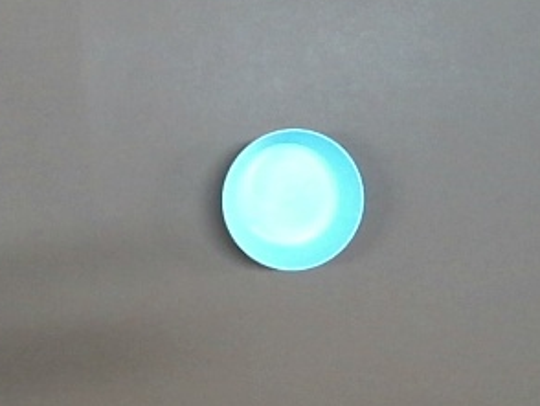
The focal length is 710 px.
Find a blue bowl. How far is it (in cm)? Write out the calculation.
Location: (292, 199)
Endpoints: (221, 200), (364, 200)
Span in pixels = 364 − 221 = 143 px
Actual span ≈ 12.4 cm
Distance = focal length × actual span / span in pixels = 710 × 12.4 / 143 = 61.6 cm
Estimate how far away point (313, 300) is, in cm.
65.1
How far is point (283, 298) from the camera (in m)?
0.650
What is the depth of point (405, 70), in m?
0.626
